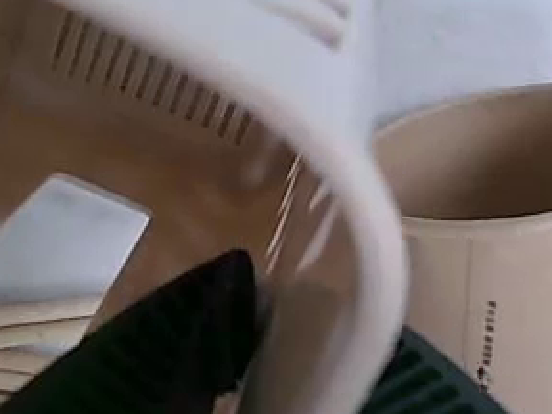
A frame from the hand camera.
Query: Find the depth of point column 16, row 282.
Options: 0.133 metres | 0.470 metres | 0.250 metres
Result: 0.250 metres
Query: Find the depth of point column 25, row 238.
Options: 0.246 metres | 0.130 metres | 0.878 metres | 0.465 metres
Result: 0.246 metres
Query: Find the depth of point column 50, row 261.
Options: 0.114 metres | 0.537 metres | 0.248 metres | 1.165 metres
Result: 0.248 metres
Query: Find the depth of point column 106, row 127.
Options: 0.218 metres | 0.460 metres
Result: 0.218 metres
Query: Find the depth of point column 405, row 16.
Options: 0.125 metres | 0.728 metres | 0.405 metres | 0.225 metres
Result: 0.225 metres
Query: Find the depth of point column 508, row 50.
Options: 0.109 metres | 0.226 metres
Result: 0.226 metres
